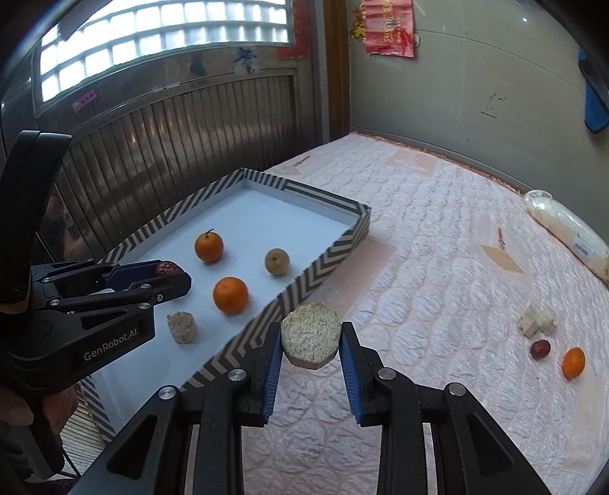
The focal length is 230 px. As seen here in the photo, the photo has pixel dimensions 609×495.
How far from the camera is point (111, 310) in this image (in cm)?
8.4

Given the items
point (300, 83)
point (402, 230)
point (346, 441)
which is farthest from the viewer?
point (300, 83)

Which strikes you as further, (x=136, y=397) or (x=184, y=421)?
(x=136, y=397)

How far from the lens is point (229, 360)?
0.492 ft

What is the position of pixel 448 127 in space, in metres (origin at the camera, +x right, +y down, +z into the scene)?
(0.428, -0.430, 0.511)

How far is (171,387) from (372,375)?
7.3 centimetres

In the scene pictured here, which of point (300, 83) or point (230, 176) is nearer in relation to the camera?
point (230, 176)

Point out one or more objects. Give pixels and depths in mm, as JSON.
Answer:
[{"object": "bed", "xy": [437, 267], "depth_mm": 227}, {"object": "pale grainy puck", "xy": [310, 334], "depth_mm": 109}]

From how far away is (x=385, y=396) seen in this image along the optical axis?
70 millimetres

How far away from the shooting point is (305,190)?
28.7 cm

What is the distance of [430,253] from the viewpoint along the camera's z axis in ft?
0.79

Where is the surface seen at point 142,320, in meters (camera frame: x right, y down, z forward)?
(-0.078, 0.024, 0.091)

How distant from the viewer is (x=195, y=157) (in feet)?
1.37

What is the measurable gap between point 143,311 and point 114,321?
0.060ft

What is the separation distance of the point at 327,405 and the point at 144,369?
16.0cm

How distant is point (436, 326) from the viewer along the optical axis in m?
0.18

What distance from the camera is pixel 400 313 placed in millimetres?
191

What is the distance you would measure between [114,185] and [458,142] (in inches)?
34.20
